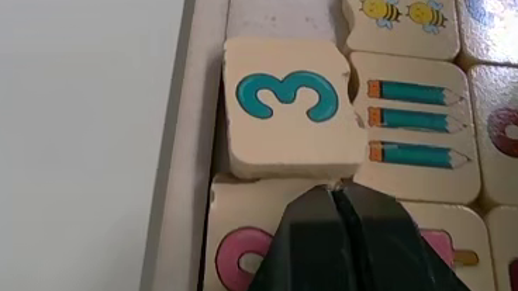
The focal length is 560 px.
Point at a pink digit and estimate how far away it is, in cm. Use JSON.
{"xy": [244, 241], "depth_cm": 10.4}
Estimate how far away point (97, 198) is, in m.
0.109
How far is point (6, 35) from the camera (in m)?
0.125
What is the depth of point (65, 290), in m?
0.100
